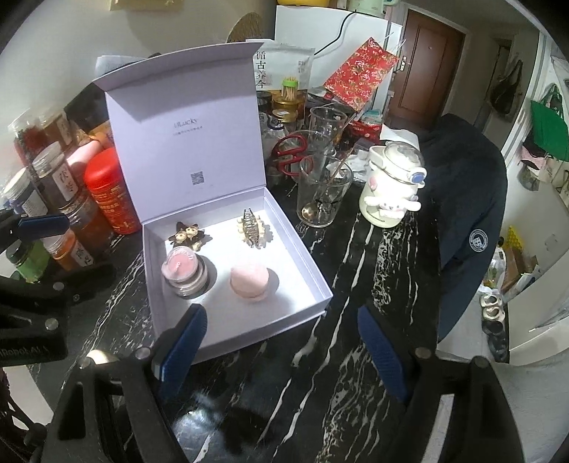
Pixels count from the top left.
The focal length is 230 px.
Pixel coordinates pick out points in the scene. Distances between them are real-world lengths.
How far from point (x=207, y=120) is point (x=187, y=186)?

Approx. 10.8 cm

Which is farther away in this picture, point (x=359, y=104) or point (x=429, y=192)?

Point (x=359, y=104)

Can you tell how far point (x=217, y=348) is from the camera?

Approx. 24.2 cm

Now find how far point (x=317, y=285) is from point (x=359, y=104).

Approx. 63.2 cm

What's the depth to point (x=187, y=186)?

Approx. 33.2 cm

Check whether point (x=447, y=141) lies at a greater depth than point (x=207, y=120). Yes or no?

Yes

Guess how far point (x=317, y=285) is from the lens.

Approx. 30.4 cm

